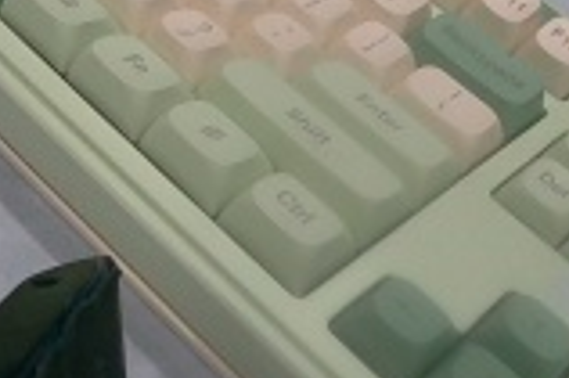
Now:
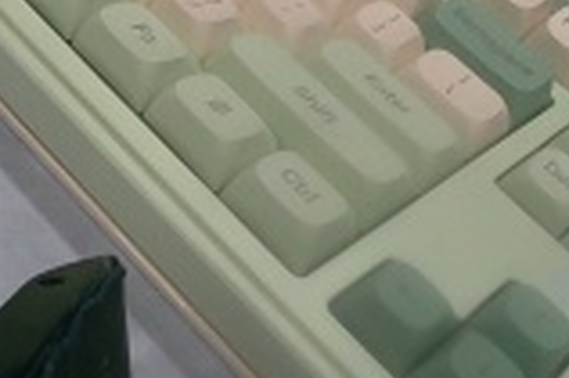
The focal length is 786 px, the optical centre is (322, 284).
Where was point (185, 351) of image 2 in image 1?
[188, 375]
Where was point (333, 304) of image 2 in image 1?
[332, 323]
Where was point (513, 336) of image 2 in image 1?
[514, 347]
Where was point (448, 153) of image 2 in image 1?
[442, 168]
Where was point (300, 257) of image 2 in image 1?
[299, 278]
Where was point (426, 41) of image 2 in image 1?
[416, 59]
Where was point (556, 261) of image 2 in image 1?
[555, 270]
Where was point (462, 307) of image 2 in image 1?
[462, 321]
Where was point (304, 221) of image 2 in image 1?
[301, 242]
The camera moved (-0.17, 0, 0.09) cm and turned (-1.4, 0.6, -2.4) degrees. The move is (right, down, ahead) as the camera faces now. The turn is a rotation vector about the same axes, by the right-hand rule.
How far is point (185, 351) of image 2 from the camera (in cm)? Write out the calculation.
Same point in image 1: (188, 375)
Lens distortion: small
Corrected for the turn = (188, 375) rotated by (1.4, -0.6, 2.4) degrees = (177, 350)
Shift in x = 177 − 185 = -8 px, too small to triangulate
Depth by eye ≈ 15.3 cm
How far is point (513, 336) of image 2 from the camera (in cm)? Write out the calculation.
Same point in image 1: (514, 347)
Lens distortion: small
Corrected for the turn = (514, 347) rotated by (1.4, -0.6, 2.4) degrees = (503, 335)
Shift in x = 503 − 513 = -10 px
Pixels from centre = 503 − 322 = 181 px
Depth = (focal length × move right − pixels from centre × move ahead) / shift = (786 × (-0.17) − 181 × 0.09) / (-10) = (-133.62 − 16.29) / (-10) = -149.91 / (-10) = 15.0 cm
